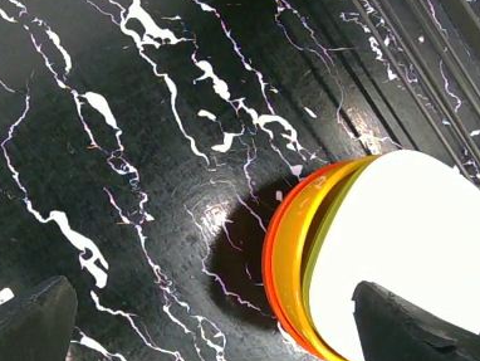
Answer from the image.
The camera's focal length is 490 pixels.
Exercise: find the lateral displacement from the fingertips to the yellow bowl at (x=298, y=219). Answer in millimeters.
38 millimeters right
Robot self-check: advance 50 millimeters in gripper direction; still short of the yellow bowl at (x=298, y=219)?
yes
